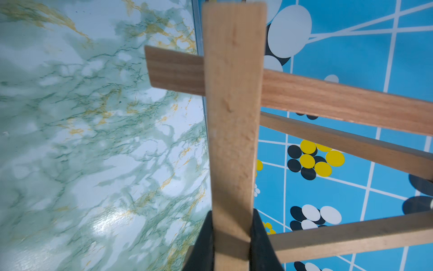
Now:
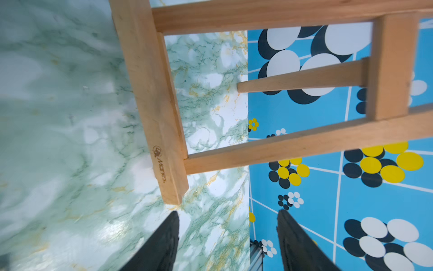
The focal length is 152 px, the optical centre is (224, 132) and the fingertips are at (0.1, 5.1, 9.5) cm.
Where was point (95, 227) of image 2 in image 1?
[43, 241]
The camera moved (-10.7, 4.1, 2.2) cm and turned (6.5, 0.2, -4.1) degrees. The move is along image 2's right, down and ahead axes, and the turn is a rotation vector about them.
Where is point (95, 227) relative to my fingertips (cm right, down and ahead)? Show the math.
In image 1: (43, 241)
Lens distortion: small
Corrected for the turn = (43, 241) rotated by (-6.5, -0.2, 4.1) degrees = (17, 255)
Disparity in x = 17 - 95 = -78 px
Pixels from centre = 17 - 224 = -207 px
Depth = (focal length × move right - pixels from centre × move ahead) / disparity = (152 × (-10.7) - (-207) × 2.2) / (-78) = (-1626.4 - (-455.4)) / (-78) = -1171 / (-78) = 15.0 cm
Right of the camera ≈ -12.9 cm
Down from the camera ≈ 8.7 cm
From the fingertips = (right, down, depth) - fingertips = (-12.9, 8.7, 15.0) - (0.1, 5.1, 9.5) = (-13.0, 3.6, 5.5) cm
If I closed now, would that point be between the fingertips? no
